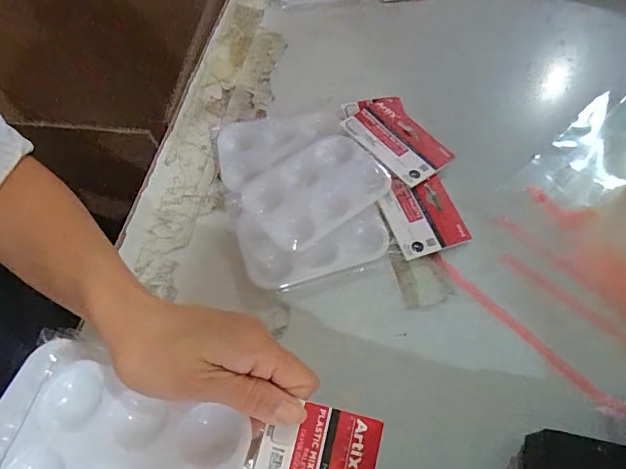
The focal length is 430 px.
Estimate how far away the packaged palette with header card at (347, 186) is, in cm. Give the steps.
Endpoints: (263, 230), (421, 127)
Actual size: about 17.8 cm
Apparent size = sqrt((421 - 263)^2 + (230 - 127)^2) = 189 px
Distance from the camera = focal length * actual size / apparent size = 430 * 17.8 / 189 = 40.5 cm
